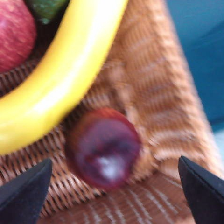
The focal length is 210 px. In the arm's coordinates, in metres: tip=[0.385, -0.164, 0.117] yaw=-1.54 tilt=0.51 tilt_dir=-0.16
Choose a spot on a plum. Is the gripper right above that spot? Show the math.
Plum: pixel (103, 148)
Where the gripper would land: (113, 159)
Offset right in the image ~ -0.007 m
Offset up in the image ~ 0.008 m
Image right, in the arm's axes = (cos(yaw), sin(yaw)) = (cos(-1.54), sin(-1.54)) = (0.031, -1.000)
Image up, in the arm's axes = (-sin(yaw), cos(yaw)) = (1.000, 0.031)
Move = offset right * image right + offset up * image up = -0.007 * (0.031, -1.000) + 0.008 * (1.000, 0.031) = (0.008, 0.007) m
Goal = tip + move = (0.385, -0.164) + (0.008, 0.007) = (0.393, -0.157) m
Length of the move = sqrt(0.008**2 + 0.007**2) = 0.011 m
Lined up (within 0.02 m)? 0.011 < 0.02, so yes
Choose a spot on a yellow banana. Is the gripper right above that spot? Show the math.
Yellow banana: pixel (42, 98)
Where the gripper would land: (113, 159)
Offset right in the image ~ -0.052 m
Offset up in the image ~ 0.045 m
Image right, in the arm's axes = (cos(yaw), sin(yaw)) = (cos(-1.54), sin(-1.54)) = (0.031, -1.000)
Image up, in the arm's axes = (-sin(yaw), cos(yaw)) = (1.000, 0.031)
Move = offset right * image right + offset up * image up = -0.052 * (0.031, -1.000) + 0.045 * (1.000, 0.031) = (0.043, 0.053) m
Goal = tip + move = (0.385, -0.164) + (0.043, 0.053) = (0.428, -0.111) m
Length of the move = sqrt(0.043**2 + 0.053**2) = 0.068 m
Lined up (within 0.02 m)? 0.068 >= 0.02, so no
